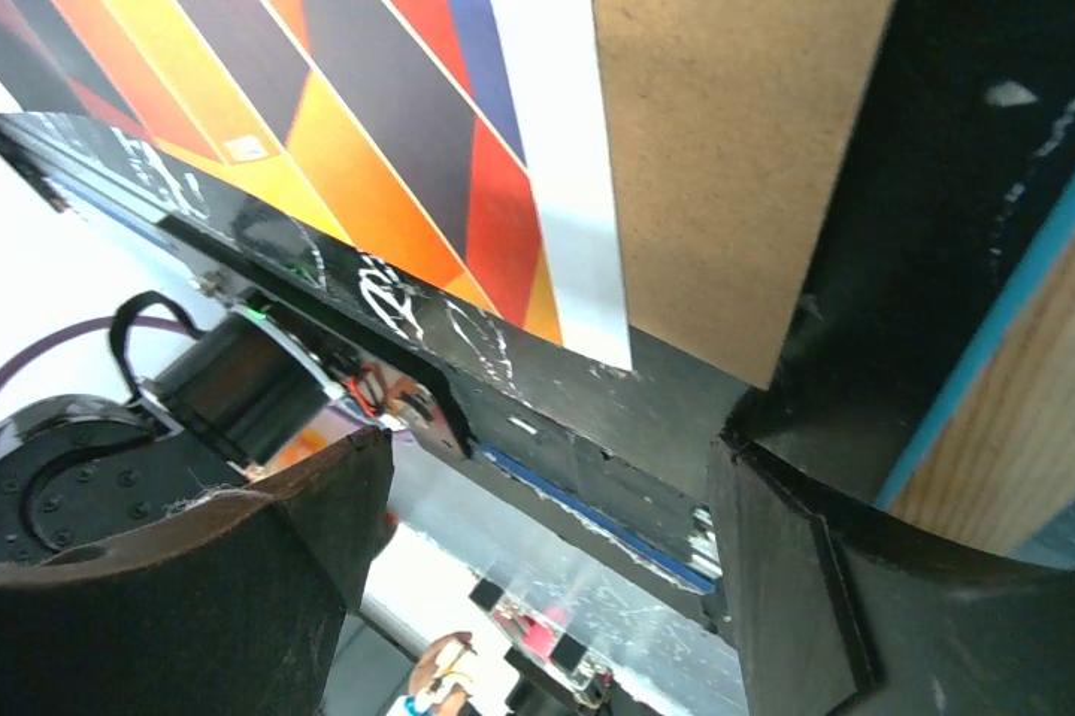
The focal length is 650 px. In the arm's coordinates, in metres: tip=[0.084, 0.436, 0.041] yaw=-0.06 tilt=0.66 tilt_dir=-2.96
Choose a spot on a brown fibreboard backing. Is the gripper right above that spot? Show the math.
Brown fibreboard backing: at (733, 75)
Going straight down, the gripper lands at: (605, 368)
Gap right in the image ≈ 0.018 m
Gap up in the image ≈ 0.090 m
Image right, in the arm's axes = (cos(yaw), sin(yaw)) = (cos(-0.06), sin(-0.06)) = (0.998, -0.060)
Image up, in the arm's axes = (-sin(yaw), cos(yaw)) = (0.060, 0.998)
Move = gap right × image right + gap up × image up = 0.018 × (0.998, -0.060) + 0.090 × (0.060, 0.998) = (0.023, 0.089) m
Target = tip + move = (0.084, 0.436) + (0.023, 0.089) = (0.107, 0.525) m
Distance to move = √(0.023² + 0.089²) = 0.092 m
Lined up (within 0.02 m)? 0.092 ≥ 0.02, so no
